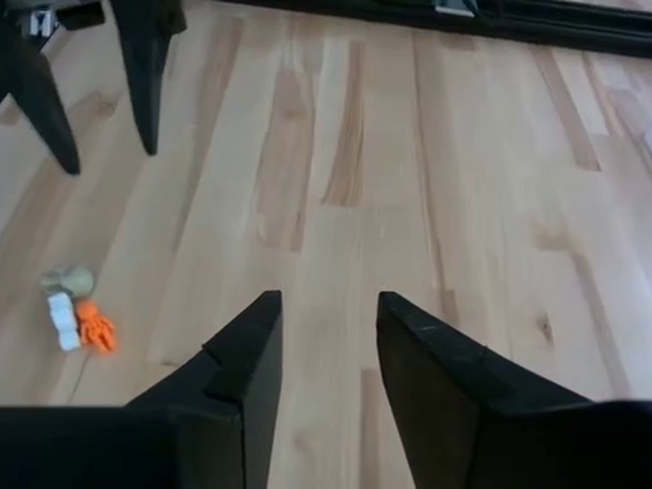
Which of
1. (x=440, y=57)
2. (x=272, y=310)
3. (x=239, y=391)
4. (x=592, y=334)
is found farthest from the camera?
(x=440, y=57)

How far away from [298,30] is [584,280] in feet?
1.22

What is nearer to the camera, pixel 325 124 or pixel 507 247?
pixel 507 247

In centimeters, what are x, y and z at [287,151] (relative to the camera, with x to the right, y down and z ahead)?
(-3.4, -7.9, 37.5)

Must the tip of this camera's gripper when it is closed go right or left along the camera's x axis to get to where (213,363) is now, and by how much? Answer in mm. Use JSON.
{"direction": "left", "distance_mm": 21}

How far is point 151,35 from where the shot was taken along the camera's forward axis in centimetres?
19.3

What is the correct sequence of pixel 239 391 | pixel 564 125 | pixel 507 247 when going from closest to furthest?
pixel 239 391 < pixel 507 247 < pixel 564 125

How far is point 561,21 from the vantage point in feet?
1.78

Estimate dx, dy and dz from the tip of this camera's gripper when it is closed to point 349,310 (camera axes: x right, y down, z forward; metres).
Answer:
(0.012, 0.026, 0.188)

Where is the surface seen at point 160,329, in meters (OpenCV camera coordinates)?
(-0.104, 0.053, 0.271)

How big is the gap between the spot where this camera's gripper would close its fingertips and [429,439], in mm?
38

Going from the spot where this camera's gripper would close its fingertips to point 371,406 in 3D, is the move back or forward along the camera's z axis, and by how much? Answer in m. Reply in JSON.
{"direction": "forward", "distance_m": 0.154}

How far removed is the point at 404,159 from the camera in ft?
1.27

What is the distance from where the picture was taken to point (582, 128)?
0.45 meters

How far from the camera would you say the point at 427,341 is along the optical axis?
3.14 inches

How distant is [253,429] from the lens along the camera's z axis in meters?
0.07

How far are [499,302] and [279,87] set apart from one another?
0.27m

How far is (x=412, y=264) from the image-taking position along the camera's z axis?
0.33 m

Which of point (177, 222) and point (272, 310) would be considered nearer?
point (272, 310)

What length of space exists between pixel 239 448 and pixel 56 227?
308 mm

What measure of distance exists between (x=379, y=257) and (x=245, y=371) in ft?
0.87

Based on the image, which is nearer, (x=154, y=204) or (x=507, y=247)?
(x=154, y=204)

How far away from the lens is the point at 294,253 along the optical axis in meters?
0.32

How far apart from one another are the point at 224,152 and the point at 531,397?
1.104ft

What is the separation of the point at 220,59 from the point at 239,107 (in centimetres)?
7.7

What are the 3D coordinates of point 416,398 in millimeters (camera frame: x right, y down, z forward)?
(17, 28, 83)

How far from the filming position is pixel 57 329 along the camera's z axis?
249 mm
